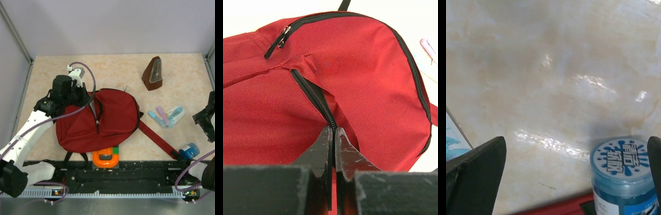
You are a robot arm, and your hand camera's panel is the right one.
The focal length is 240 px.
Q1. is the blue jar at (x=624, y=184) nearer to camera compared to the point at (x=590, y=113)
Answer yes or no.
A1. yes

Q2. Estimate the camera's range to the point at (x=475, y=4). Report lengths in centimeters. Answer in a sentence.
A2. The point at (x=475, y=4) is at a depth of 19.9 cm.

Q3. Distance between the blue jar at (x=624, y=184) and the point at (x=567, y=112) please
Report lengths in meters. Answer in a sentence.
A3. The straight-line distance between the blue jar at (x=624, y=184) and the point at (x=567, y=112) is 0.087 m.

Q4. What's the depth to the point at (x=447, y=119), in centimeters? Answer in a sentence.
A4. Looking through the camera, the point at (x=447, y=119) is about 24.7 cm away.

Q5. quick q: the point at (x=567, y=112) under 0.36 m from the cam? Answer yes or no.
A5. yes

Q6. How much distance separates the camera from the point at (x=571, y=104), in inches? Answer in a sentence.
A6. The point at (x=571, y=104) lies at roughly 9.1 in from the camera.

